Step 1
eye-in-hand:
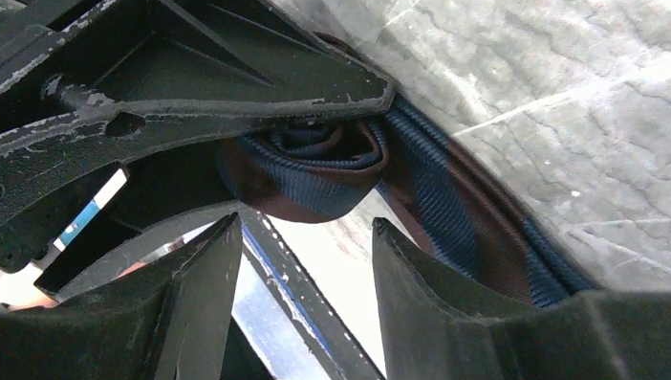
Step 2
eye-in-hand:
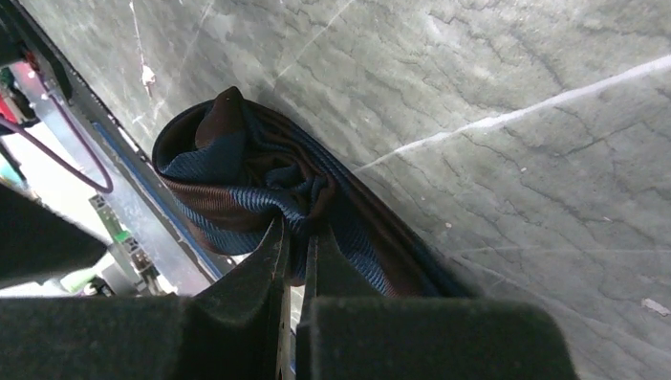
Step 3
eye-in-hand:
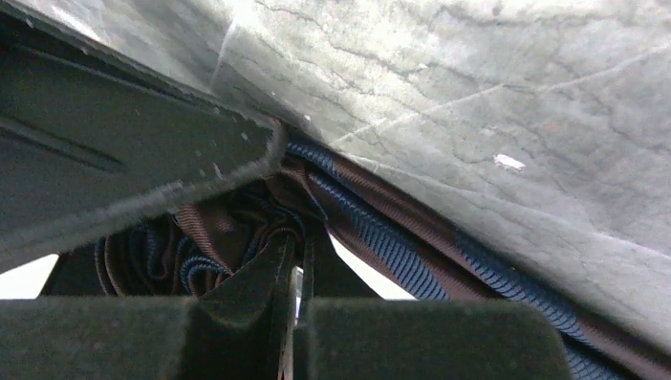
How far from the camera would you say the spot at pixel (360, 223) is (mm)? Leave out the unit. 118
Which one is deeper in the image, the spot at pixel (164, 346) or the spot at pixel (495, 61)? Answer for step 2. spot at pixel (495, 61)
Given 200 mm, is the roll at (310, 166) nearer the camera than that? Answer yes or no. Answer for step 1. yes
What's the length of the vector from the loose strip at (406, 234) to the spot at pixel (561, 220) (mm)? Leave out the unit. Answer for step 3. 43
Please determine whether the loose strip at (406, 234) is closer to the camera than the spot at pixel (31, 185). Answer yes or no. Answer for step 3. no
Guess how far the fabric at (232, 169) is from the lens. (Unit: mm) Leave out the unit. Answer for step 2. 139
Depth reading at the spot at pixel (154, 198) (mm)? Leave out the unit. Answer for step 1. 152
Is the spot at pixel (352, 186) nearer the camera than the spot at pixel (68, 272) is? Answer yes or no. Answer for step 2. yes
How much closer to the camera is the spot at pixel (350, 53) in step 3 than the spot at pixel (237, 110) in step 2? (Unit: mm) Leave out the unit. 72
